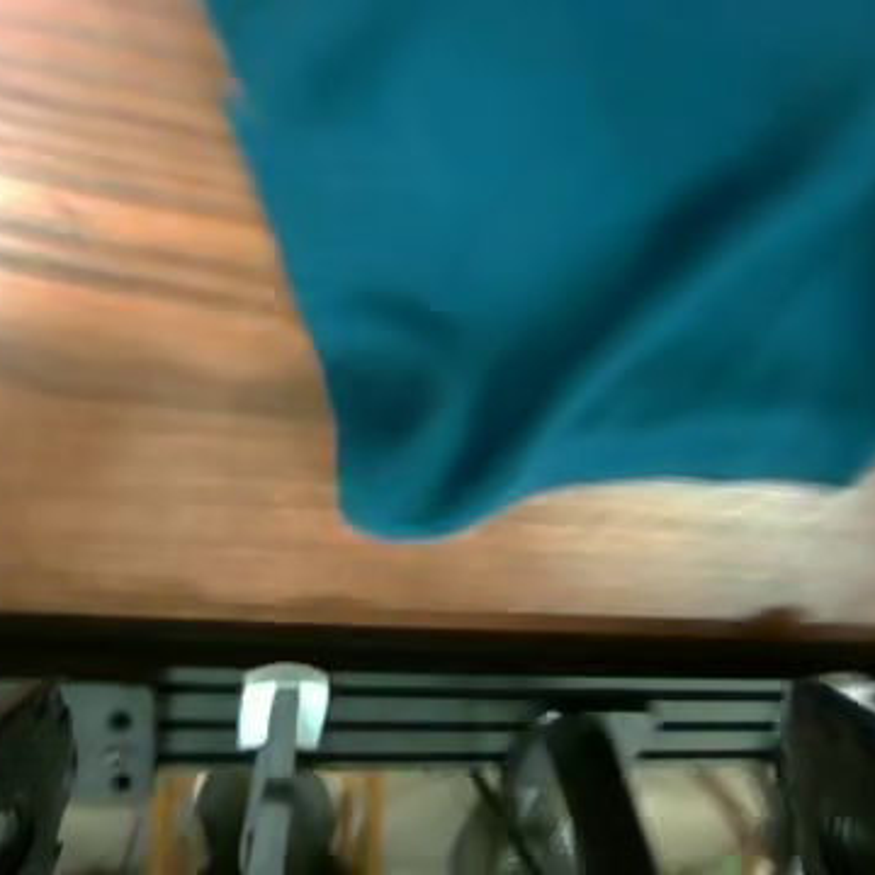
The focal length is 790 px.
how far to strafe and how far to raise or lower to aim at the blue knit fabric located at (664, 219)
To center the blue knit fabric located at (664, 219) on the tool axis, the gripper moves 0.055 meters to the right and 0.037 meters up.

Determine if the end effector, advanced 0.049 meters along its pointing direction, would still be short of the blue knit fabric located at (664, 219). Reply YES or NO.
YES

